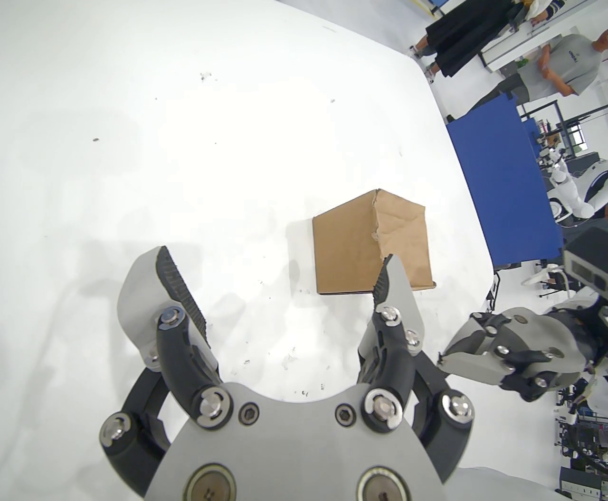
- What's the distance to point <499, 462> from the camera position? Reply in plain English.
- Relative to the camera, point <499, 462> sits at a depth of 1989 millimetres.
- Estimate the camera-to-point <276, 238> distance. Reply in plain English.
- Point <276, 238> is at a depth of 212 millimetres.
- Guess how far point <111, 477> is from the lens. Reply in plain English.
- The camera sees point <111, 477> at a depth of 116 millimetres.
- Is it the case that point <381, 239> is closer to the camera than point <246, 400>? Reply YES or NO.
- NO
